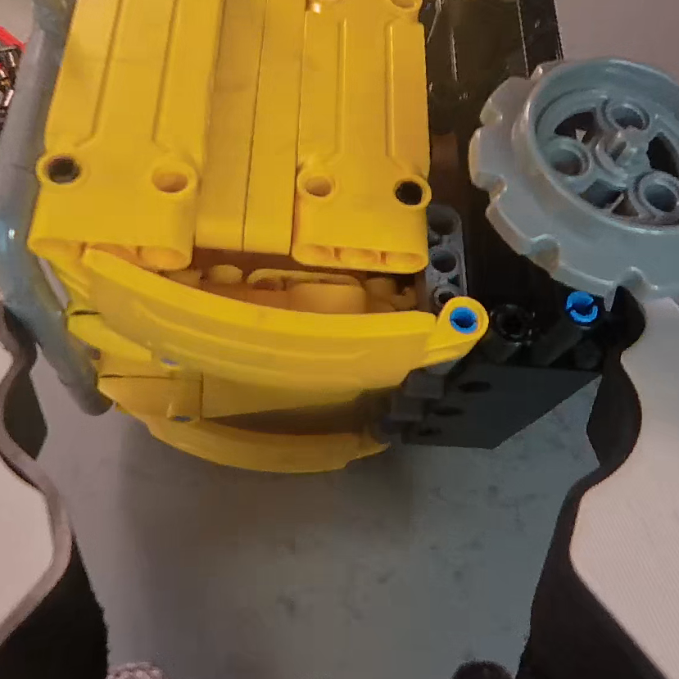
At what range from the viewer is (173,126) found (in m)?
0.104

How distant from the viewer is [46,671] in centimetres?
6.7

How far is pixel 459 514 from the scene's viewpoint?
169mm

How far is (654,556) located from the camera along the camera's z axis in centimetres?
7.3

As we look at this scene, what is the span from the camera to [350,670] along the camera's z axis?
0.503 ft

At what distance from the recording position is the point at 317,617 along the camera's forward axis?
158mm

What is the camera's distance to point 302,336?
9.4cm
